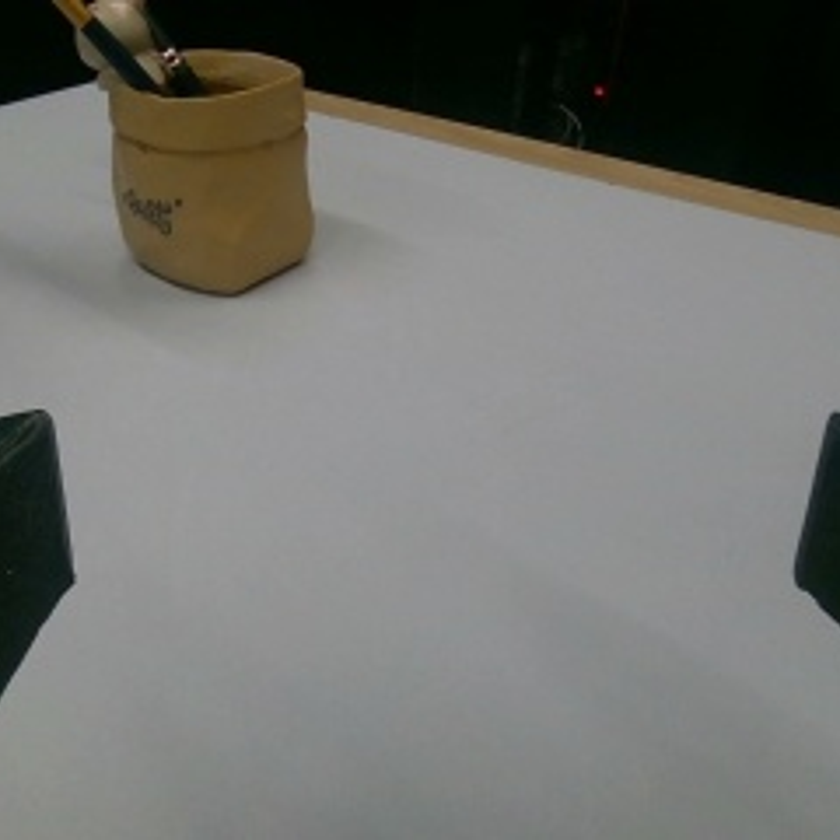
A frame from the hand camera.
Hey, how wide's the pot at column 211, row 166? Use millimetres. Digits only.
78

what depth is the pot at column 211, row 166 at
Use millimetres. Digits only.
276

